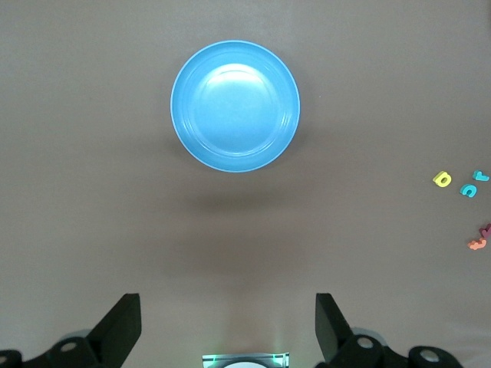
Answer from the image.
[request] Is the blue plate more than 0.1 meters wide, edge to edge? Answer yes or no.
[reply] yes
